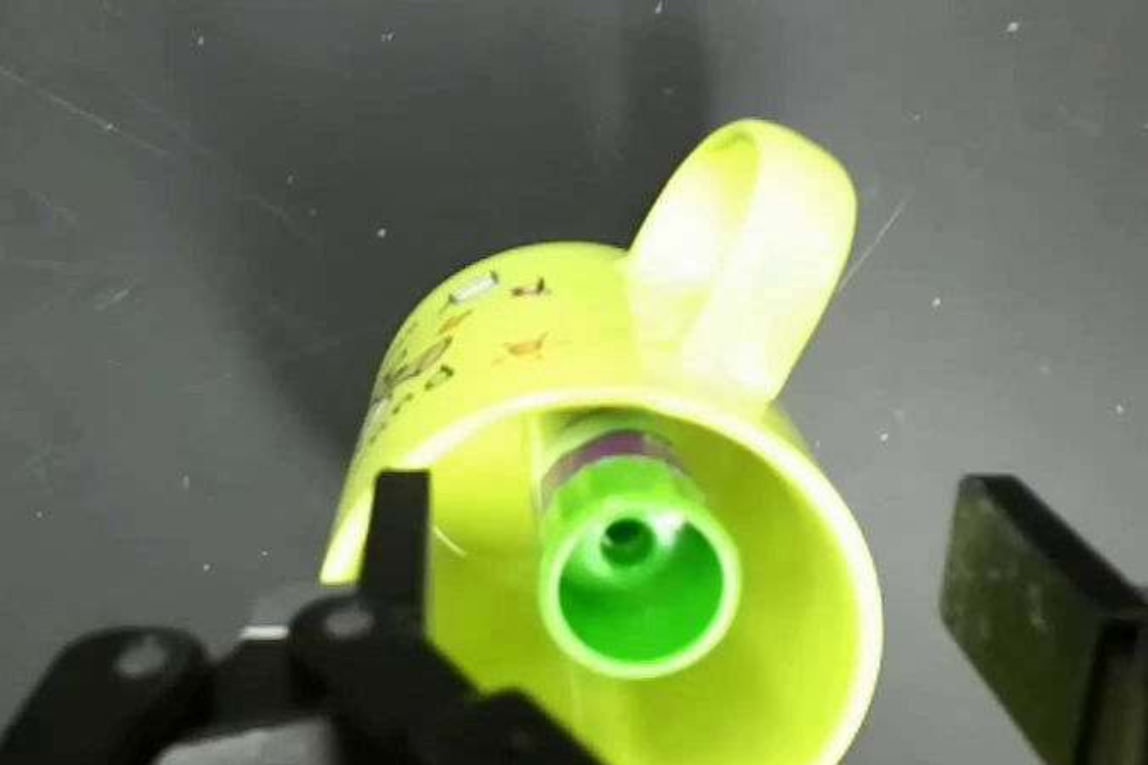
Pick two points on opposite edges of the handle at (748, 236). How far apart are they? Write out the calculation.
Real size ≈ 4.1 cm
Opposite edges: (685, 363), (798, 136)
Size in pixels = √((798 − 685)² + (363 − 136)²) = 254 px
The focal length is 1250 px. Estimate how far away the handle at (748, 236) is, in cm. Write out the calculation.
Depth = focal length × real size ÷ size in pixels = 1250 × 4.1 ÷ 254 = 20.2 cm
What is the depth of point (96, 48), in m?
0.254
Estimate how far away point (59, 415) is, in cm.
28.1
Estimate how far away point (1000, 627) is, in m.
0.149
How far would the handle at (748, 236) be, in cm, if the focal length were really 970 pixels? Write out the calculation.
Depth = focal length × real size ÷ size in pixels = 970 × 4.1 ÷ 254 = 15.7 cm
